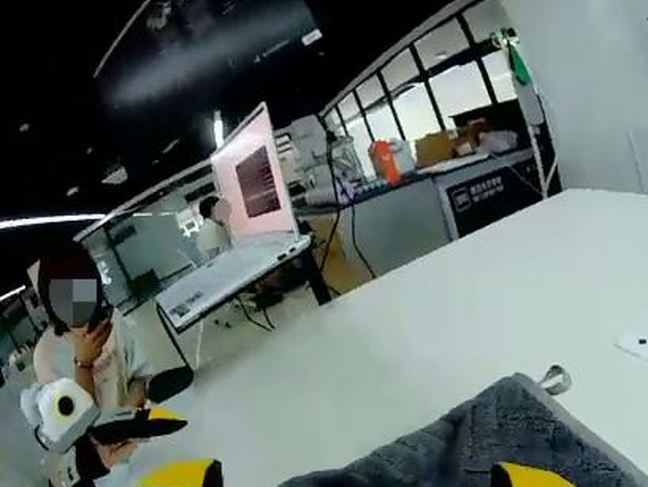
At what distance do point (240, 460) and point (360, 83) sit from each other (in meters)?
5.597

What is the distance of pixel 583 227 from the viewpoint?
0.522 m

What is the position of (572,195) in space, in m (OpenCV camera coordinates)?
(0.667, -0.166, 0.727)

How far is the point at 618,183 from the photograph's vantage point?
1.542 meters

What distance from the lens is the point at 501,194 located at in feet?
6.860

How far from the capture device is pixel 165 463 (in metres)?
0.328

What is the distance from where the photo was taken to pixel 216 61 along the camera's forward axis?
20.12 inches

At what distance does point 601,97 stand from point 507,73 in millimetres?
1456

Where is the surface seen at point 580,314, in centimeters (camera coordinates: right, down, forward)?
(30.0, 7.0, 30.1)

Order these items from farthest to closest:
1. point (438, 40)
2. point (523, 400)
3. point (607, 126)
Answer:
point (438, 40)
point (607, 126)
point (523, 400)

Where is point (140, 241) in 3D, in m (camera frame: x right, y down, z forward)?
(-3.439, -0.173, 5.606)

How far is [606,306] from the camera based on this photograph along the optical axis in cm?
29.1

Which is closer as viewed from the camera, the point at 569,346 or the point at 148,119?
the point at 569,346

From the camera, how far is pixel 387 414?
29.4cm

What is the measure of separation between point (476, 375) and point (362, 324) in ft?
0.760

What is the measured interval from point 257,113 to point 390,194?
1.504 metres

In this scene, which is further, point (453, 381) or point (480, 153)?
point (480, 153)

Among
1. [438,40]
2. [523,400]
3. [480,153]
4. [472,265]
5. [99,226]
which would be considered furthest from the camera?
[99,226]

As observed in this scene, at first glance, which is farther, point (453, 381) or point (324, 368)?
point (324, 368)

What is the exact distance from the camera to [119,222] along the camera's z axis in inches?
216.15

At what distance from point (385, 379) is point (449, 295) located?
195mm

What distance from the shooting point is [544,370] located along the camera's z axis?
10.02 inches

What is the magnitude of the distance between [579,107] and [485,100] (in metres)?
1.633
